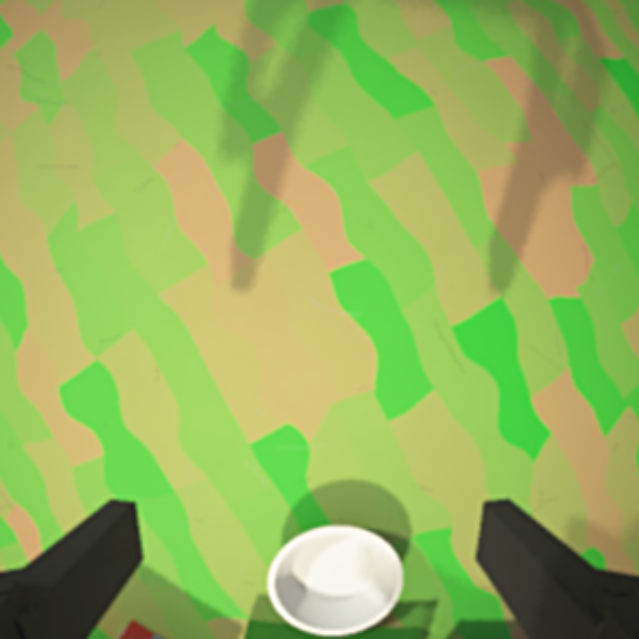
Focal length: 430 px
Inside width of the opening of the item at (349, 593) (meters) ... 0.05 m
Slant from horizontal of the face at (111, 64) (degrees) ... 0 degrees
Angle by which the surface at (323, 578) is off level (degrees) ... 0 degrees
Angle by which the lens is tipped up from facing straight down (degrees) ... 2 degrees
